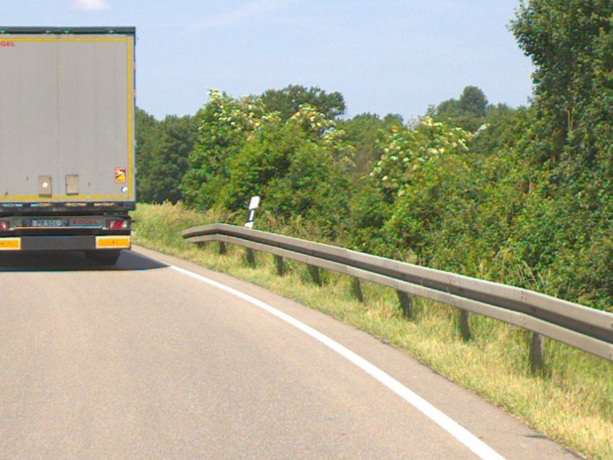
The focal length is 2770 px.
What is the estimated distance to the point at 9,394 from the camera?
1996cm

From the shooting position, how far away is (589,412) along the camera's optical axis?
1794 centimetres

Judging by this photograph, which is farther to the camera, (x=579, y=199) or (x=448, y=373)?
(x=579, y=199)

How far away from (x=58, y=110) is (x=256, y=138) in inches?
1259

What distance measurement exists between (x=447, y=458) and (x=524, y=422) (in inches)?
89.7

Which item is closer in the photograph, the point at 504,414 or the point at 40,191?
the point at 504,414

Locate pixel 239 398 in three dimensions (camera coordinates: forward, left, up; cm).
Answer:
(1973, 48, -120)

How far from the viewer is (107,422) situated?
17731 mm

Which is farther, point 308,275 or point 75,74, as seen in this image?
point 75,74

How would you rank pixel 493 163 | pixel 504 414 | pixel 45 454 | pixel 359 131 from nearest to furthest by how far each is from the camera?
1. pixel 45 454
2. pixel 504 414
3. pixel 493 163
4. pixel 359 131

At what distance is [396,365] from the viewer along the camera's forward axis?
23128mm

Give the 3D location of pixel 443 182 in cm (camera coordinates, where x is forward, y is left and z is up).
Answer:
(5486, -272, 93)

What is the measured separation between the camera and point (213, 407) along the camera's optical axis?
18969 millimetres

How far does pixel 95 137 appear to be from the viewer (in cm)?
4404

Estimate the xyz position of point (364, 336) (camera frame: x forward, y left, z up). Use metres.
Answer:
(26.93, -0.57, -1.03)

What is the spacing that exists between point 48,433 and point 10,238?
26.9 metres

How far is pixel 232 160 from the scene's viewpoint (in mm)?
75889

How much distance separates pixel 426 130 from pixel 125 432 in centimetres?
4350

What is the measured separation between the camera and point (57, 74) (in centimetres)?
4395

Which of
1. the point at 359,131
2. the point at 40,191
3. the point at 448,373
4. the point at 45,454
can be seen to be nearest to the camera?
the point at 45,454

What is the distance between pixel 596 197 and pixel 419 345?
1486 centimetres

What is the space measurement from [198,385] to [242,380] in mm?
506

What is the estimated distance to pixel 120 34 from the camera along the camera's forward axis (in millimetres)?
44110
